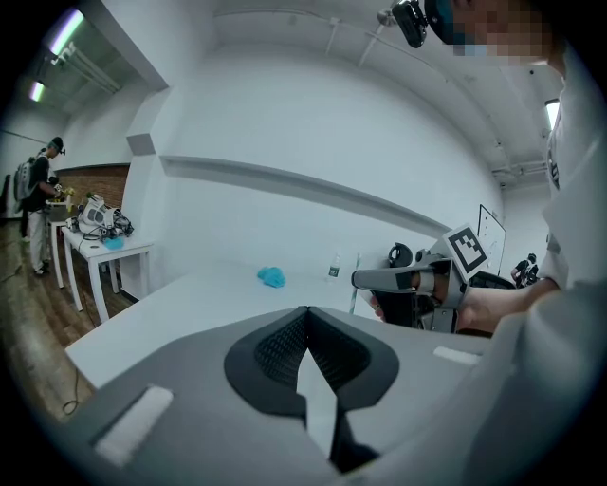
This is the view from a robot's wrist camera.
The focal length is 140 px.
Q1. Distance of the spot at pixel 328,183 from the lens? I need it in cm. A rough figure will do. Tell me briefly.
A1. Maybe 107 cm.

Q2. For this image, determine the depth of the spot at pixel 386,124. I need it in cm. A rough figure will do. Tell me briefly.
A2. Roughly 104 cm from the viewpoint.

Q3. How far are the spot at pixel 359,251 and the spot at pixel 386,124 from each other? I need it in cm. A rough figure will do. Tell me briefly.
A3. Somewhere around 126 cm.

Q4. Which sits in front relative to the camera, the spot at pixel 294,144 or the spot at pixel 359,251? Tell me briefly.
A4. The spot at pixel 294,144.

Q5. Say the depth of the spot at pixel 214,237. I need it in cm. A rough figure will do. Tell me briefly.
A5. 111 cm or so.

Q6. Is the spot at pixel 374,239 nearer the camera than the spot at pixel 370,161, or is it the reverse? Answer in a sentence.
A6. The spot at pixel 370,161 is in front.

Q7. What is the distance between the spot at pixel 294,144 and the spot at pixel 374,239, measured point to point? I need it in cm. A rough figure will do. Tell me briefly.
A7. Somewhere around 107 cm.

